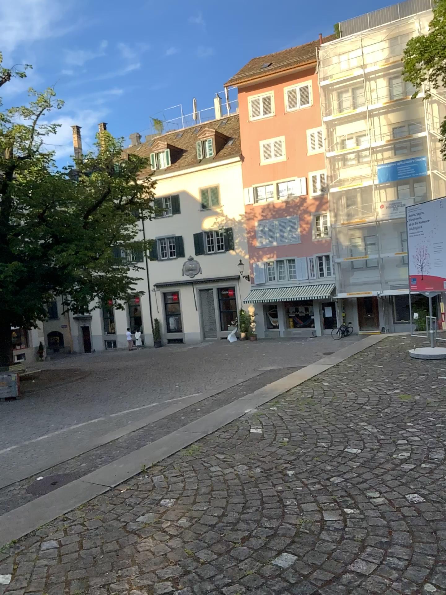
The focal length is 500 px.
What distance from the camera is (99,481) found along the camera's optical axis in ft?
11.0

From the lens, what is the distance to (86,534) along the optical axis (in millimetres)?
2656

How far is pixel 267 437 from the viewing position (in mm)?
4086

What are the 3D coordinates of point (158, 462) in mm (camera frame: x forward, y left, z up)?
(3682, 474, -1269)

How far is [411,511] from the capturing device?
2.66 meters

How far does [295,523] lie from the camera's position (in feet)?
8.56

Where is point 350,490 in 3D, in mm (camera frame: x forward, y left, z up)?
(2947, -763, -1181)

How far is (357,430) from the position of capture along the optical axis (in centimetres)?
410

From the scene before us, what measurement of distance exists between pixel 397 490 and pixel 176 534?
4.28 feet

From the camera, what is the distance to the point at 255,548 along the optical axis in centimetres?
241

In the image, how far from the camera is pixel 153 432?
15.1ft

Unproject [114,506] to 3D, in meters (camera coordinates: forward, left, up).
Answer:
(2.97, 0.65, -1.29)

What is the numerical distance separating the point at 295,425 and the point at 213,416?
0.88 m

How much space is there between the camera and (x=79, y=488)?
324cm
